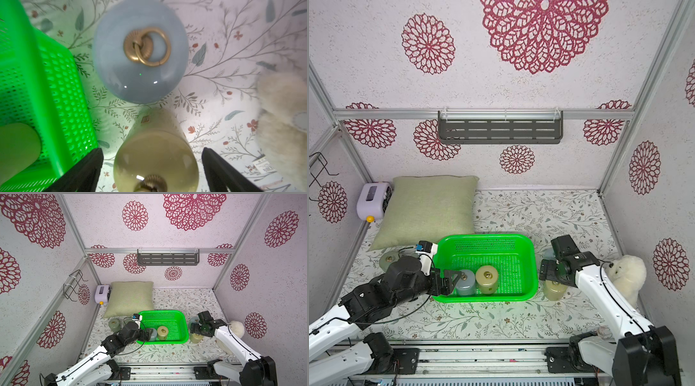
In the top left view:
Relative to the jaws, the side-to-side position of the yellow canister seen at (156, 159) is 0.3 cm right.
